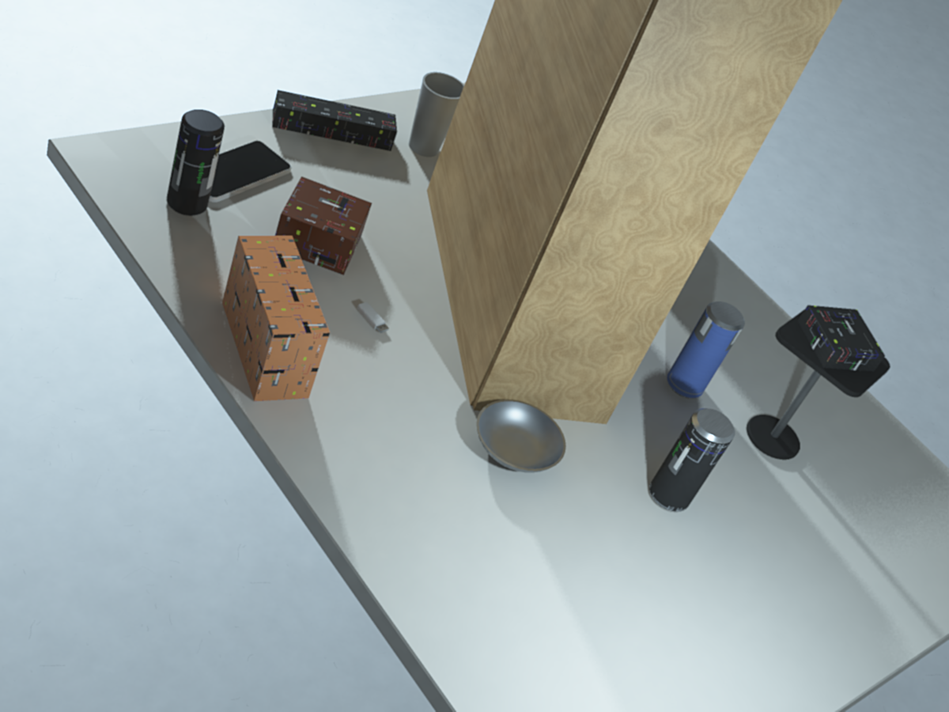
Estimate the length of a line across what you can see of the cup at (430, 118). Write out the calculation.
Real size ~ 12.4 cm
Edge pixels: (419, 154), (446, 73)
Size in the image = sqrt((446 - 419)**2 + (154 - 73)**2) = 85 px
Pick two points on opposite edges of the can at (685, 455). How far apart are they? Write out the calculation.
Real size ~ 5.2 cm
Edge pixels: (672, 447), (710, 472)
Size in the image = sqrt((710 - 672)**2 + (472 - 447)**2) = 45 px
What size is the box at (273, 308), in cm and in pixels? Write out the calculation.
Real size ~ 19.7 cm
Edge pixels: (249, 235), (302, 398)
Size in the image = sqrt((302 - 249)**2 + (398 - 235)**2) = 171 px
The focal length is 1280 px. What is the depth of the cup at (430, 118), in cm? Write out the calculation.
Depth = focal length * real size / size in the image = 1280 * 12.4 / 85 = 186.7 cm
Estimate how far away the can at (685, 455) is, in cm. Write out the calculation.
Depth = focal length * real size / size in the image = 1280 * 5.2 / 45 = 147.9 cm
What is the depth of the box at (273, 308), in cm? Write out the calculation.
Depth = focal length * real size / size in the image = 1280 * 19.7 / 171 = 147.5 cm
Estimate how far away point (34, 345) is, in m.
2.531
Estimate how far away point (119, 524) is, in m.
2.292
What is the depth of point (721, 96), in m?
1.272
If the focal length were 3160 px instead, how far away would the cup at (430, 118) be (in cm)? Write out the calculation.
Depth = focal length * real size / size in the image = 3160 * 12.4 / 85 = 461.0 cm
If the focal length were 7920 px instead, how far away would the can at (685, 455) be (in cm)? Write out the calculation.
Depth = focal length * real size / size in the image = 7920 * 5.2 / 45 = 915.2 cm
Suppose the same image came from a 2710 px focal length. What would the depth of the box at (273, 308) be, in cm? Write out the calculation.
Depth = focal length * real size / size in the image = 2710 * 19.7 / 171 = 312.2 cm
